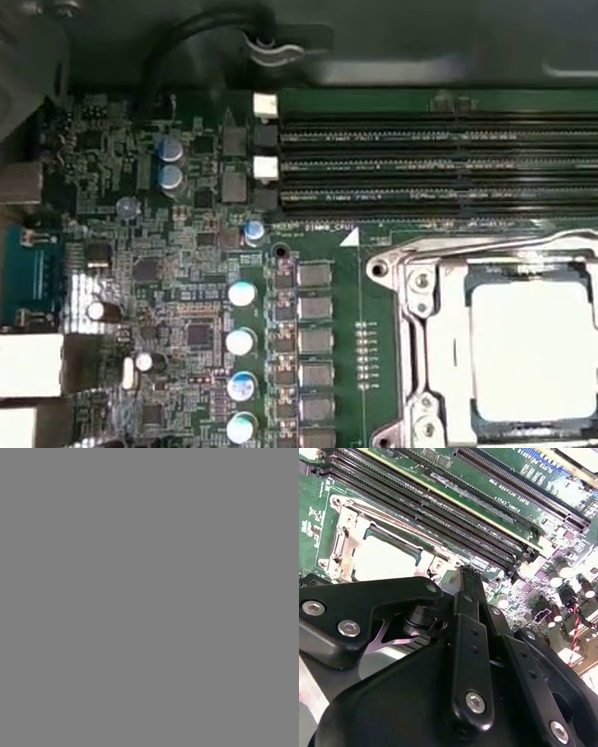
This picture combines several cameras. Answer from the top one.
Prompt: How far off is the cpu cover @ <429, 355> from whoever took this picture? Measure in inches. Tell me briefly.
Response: Depth: 7.3 inches.

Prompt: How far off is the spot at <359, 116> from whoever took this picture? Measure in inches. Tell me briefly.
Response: Depth: 8.0 inches.

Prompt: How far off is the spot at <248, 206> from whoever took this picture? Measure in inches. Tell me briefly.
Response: Depth: 7.9 inches.

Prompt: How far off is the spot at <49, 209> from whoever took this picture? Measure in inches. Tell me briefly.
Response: Depth: 7.3 inches.

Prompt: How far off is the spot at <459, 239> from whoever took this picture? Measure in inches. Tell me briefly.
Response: Depth: 7.7 inches.

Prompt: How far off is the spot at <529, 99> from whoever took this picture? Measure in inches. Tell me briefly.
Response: Depth: 8.1 inches.

